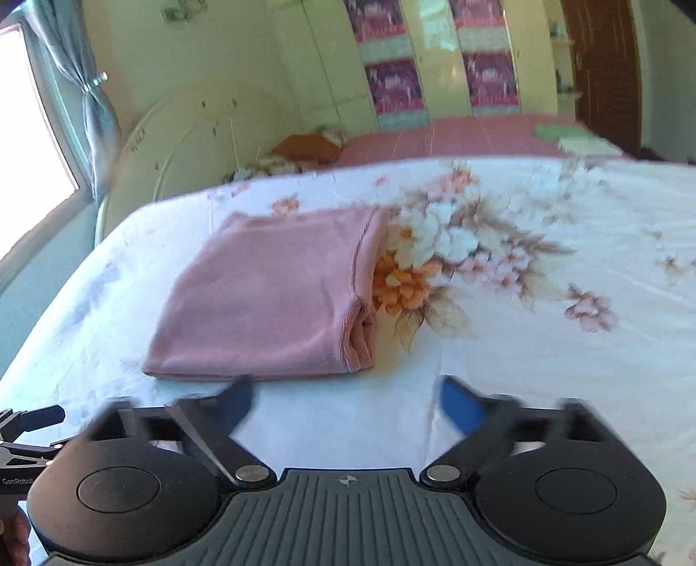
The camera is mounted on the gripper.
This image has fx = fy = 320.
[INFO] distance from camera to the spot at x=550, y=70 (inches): 64.7
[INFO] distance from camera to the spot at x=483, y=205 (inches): 15.4
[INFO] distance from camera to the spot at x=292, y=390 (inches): 10.0
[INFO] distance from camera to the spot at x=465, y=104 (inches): 81.8
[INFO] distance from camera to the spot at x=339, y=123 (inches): 94.9
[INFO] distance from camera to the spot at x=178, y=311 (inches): 12.4
